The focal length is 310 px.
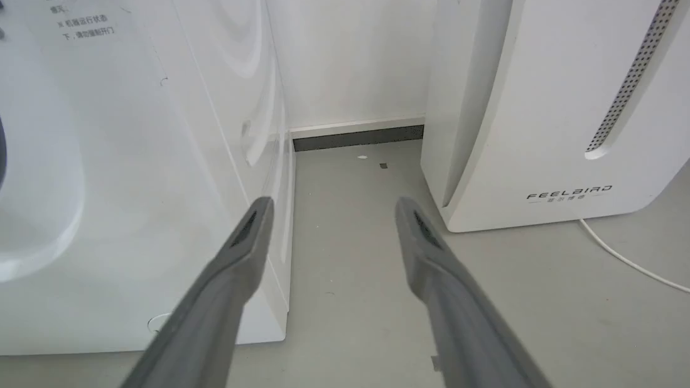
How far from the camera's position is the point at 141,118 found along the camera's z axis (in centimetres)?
19.3

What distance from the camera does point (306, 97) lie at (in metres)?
0.755

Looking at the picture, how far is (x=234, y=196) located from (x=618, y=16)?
444 mm

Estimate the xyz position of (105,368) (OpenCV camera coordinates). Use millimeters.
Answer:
(-371, 272, 452)

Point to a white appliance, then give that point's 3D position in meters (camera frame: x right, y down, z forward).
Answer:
[555,90], at (0.261, -0.128, 0.387)

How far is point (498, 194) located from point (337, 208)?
0.316 meters

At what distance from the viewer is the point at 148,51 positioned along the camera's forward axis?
0.553ft

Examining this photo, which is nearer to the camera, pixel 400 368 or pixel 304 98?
pixel 400 368

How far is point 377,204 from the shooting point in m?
0.683

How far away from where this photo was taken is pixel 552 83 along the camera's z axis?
0.380m

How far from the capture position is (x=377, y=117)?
80.2 centimetres

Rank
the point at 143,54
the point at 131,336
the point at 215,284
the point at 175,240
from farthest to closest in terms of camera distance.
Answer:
the point at 131,336 → the point at 175,240 → the point at 143,54 → the point at 215,284

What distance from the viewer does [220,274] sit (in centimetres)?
7.5

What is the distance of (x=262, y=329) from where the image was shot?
421 mm

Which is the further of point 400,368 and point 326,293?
point 326,293

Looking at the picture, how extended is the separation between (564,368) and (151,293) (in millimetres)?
543

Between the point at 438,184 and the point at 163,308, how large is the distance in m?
0.490

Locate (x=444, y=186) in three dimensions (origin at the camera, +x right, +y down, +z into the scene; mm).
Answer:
(180, -13, 567)
